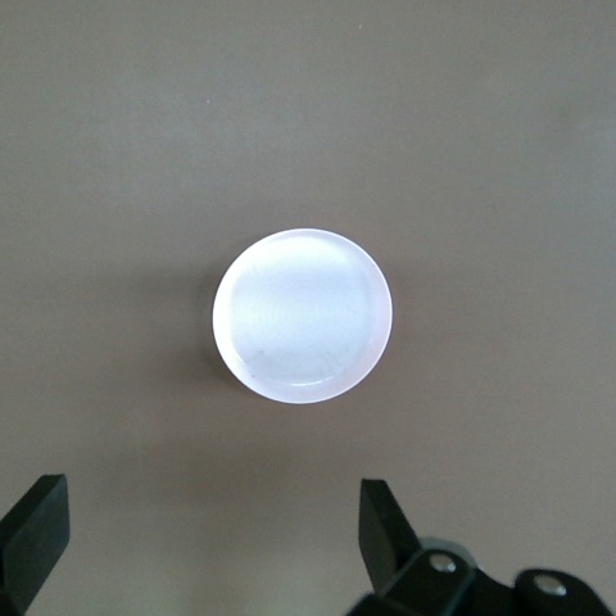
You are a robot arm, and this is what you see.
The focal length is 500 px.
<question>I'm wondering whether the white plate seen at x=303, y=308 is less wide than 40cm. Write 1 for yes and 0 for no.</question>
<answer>1</answer>
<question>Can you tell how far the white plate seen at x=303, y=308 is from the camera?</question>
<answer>0.526m</answer>
